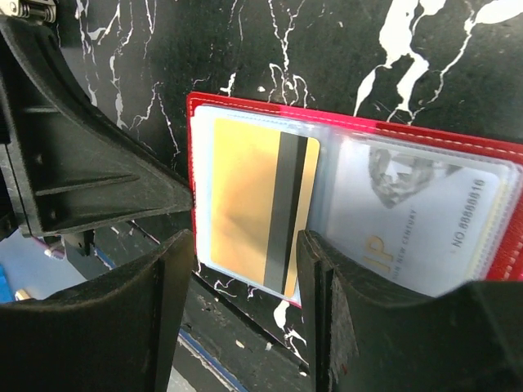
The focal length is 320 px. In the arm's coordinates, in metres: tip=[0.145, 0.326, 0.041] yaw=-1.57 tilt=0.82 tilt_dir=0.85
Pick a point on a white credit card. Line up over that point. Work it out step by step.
White credit card: at (409, 216)
Going straight down, the gripper lands at: (263, 224)
Gap right in the image ≈ 0.065 m
Gap up in the image ≈ 0.021 m
Image right, in the arm's axes = (cos(yaw), sin(yaw)) = (cos(-1.57), sin(-1.57)) = (0.001, -1.000)
Image up, in the arm's axes = (-sin(yaw), cos(yaw)) = (1.000, 0.001)
Move = gap right × image right + gap up × image up = 0.065 × (0.001, -1.000) + 0.021 × (1.000, 0.001) = (0.021, -0.065) m
Goal = tip + move = (0.145, 0.326) + (0.021, -0.065) = (0.166, 0.261) m
Length of the move = √(0.021² + (-0.065)²) = 0.068 m
Lined up to begin with (within 0.02 m)? 0.068 ≥ 0.02, so no
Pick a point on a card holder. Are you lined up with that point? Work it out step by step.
Card holder: at (389, 185)
Going straight down, the gripper lands at: (263, 224)
Gap right in the image ≈ 0.056 m
Gap up in the image ≈ 0.032 m
Image right, in the arm's axes = (cos(yaw), sin(yaw)) = (cos(-1.57), sin(-1.57)) = (0.001, -1.000)
Image up, in the arm's axes = (-sin(yaw), cos(yaw)) = (1.000, 0.001)
Move = gap right × image right + gap up × image up = 0.056 × (0.001, -1.000) + 0.032 × (1.000, 0.001) = (0.032, -0.056) m
Goal = tip + move = (0.145, 0.326) + (0.032, -0.056) = (0.177, 0.270) m
Length of the move = √(0.032² + (-0.056)²) = 0.064 m
Lined up (within 0.02 m)? 0.064 ≥ 0.02, so no
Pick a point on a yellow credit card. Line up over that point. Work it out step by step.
Yellow credit card: at (264, 167)
Going straight down, the gripper lands at: (263, 224)
Gap right in the image ≈ 0.000 m
Gap up in the image ≈ 0.029 m
Image right, in the arm's axes = (cos(yaw), sin(yaw)) = (cos(-1.57), sin(-1.57)) = (0.001, -1.000)
Image up, in the arm's axes = (-sin(yaw), cos(yaw)) = (1.000, 0.001)
Move = gap right × image right + gap up × image up = 0.000 × (0.001, -1.000) + 0.029 × (1.000, 0.001) = (0.029, 0.000) m
Goal = tip + move = (0.145, 0.326) + (0.029, 0.000) = (0.174, 0.326) m
Length of the move = √(0.029² + 0.000²) = 0.029 m
Lined up to begin with (within 0.02 m)? 0.029 ≥ 0.02, so no
